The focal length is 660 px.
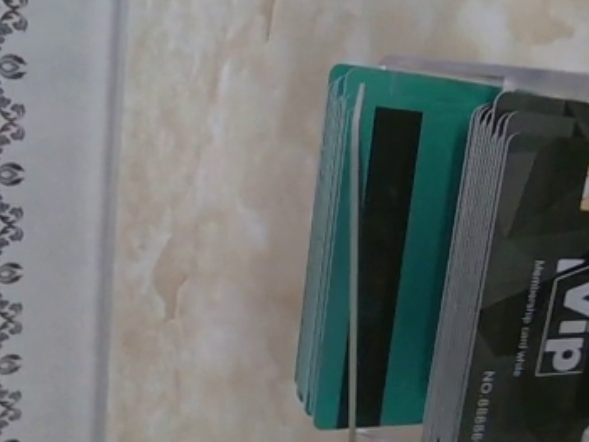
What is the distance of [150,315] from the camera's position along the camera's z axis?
1.234ft

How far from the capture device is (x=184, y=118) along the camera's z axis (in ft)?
1.112

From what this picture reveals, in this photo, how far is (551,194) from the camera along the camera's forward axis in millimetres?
140

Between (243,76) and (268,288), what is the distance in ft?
0.315

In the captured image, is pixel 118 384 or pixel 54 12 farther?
pixel 118 384

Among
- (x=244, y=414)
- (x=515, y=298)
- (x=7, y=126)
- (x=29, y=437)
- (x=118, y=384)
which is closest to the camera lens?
(x=515, y=298)

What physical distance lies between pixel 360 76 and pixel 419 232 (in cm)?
4.0

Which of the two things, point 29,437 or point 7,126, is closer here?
point 7,126

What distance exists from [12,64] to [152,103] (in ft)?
0.275

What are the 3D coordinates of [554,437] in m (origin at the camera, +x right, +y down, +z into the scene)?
(0.064, 0.053, 0.155)

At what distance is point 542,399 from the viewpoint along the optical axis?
152 millimetres

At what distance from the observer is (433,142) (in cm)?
15.9

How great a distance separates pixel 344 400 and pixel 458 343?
0.038 m

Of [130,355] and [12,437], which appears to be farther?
[12,437]

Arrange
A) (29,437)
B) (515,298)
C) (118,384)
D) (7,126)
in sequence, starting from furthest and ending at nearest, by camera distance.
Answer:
(29,437) > (118,384) > (7,126) > (515,298)

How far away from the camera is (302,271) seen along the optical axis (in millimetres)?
284

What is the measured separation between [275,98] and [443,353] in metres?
0.165

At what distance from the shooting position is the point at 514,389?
14.9 cm

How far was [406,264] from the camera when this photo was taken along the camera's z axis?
163mm

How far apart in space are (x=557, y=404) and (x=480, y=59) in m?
0.116

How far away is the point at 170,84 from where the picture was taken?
345mm

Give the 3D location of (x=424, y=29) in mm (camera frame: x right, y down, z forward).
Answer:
(46, -67, 231)

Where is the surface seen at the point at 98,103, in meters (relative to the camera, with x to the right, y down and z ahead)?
(-0.114, -0.068, 0.400)
